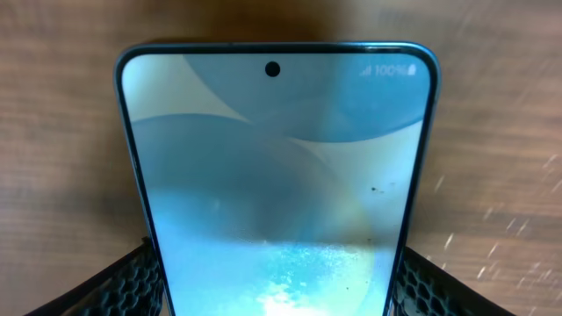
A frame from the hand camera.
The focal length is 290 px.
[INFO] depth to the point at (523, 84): 7.3 cm
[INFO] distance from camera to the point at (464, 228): 9.2 cm
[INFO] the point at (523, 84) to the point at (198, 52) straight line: 8.1 cm
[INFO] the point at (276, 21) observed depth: 6.9 cm
